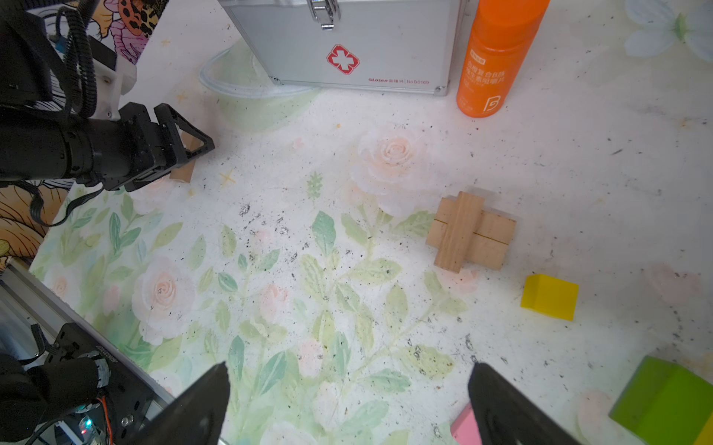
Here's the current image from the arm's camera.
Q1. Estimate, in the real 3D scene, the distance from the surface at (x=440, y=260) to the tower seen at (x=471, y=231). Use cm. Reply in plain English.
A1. The distance of the surface at (x=440, y=260) from the tower seen at (x=471, y=231) is about 4.0 centimetres.

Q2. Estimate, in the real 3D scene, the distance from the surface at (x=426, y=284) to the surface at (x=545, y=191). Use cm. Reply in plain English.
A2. The distance of the surface at (x=426, y=284) from the surface at (x=545, y=191) is about 15.3 centimetres.

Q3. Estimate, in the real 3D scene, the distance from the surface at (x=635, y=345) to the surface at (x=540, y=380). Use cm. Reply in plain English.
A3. The distance of the surface at (x=635, y=345) from the surface at (x=540, y=380) is about 8.4 centimetres.

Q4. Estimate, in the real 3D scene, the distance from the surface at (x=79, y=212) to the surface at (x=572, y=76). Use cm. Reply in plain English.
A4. The distance of the surface at (x=79, y=212) from the surface at (x=572, y=76) is about 74.4 centimetres.

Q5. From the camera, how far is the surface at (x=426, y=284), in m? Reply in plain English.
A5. The z-distance from the camera to the surface at (x=426, y=284) is 0.272 metres.

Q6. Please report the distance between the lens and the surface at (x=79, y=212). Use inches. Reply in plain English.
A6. From the lens, the surface at (x=79, y=212) is about 17.1 inches away.

